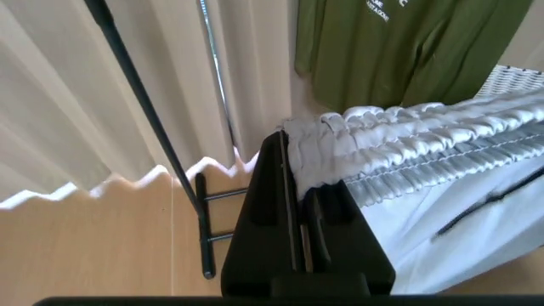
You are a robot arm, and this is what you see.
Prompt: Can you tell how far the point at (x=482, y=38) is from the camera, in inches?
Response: 16.4 in.

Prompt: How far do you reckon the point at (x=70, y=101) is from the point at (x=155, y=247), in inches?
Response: 21.3 in.

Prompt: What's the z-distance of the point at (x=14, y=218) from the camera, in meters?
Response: 1.068 m.

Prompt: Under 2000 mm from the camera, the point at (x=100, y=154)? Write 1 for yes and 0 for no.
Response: 1

